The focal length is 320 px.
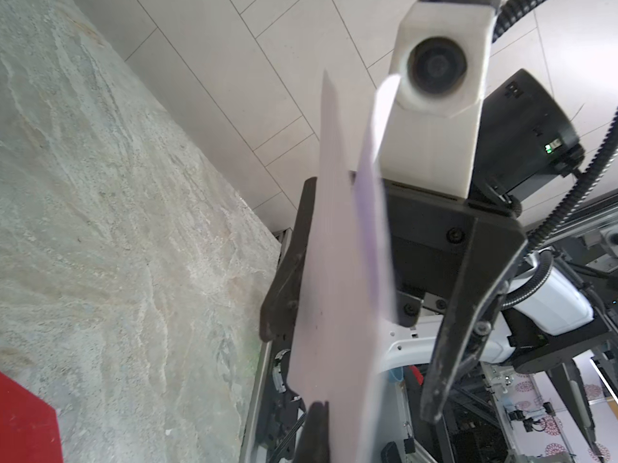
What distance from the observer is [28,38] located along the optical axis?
38.0 cm

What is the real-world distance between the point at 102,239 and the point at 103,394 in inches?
5.80

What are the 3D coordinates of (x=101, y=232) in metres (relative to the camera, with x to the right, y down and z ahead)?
(-0.223, 0.001, 0.357)

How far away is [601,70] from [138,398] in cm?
79.6

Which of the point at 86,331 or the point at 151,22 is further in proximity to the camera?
the point at 151,22

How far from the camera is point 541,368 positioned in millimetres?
396

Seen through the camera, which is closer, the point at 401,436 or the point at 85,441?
the point at 85,441

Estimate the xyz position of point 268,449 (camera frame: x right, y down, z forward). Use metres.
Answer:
(-0.051, 0.265, 0.421)

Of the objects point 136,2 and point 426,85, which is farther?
point 136,2

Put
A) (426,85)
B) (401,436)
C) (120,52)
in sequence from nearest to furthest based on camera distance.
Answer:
(426,85) < (120,52) < (401,436)

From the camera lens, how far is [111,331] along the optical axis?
324 millimetres

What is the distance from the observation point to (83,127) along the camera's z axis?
1.289 feet

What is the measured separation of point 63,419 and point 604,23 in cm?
82.7

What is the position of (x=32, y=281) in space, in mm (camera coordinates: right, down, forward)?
(-237, 39, 286)

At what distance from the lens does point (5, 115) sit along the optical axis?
32.5cm

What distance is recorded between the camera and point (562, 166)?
7.34 inches

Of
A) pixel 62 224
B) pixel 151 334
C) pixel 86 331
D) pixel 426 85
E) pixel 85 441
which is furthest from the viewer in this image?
pixel 151 334

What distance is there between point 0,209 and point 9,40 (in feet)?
0.65

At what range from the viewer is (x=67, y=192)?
345 mm

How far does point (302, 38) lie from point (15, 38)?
366mm

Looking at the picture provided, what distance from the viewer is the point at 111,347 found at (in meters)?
0.32

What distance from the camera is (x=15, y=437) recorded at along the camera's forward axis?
0.23 metres

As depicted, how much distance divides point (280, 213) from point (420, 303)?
57.4cm
